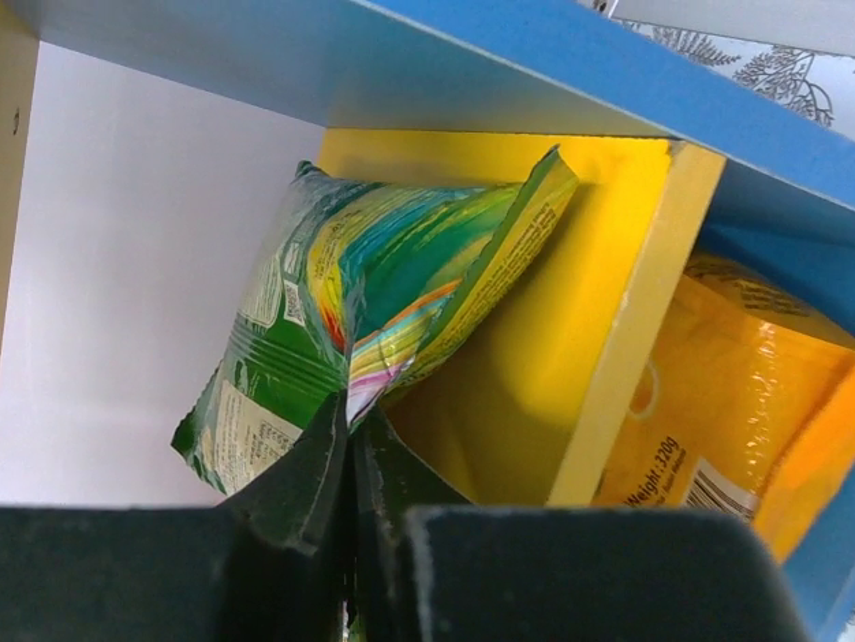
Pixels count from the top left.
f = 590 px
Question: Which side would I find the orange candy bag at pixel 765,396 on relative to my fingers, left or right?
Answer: right

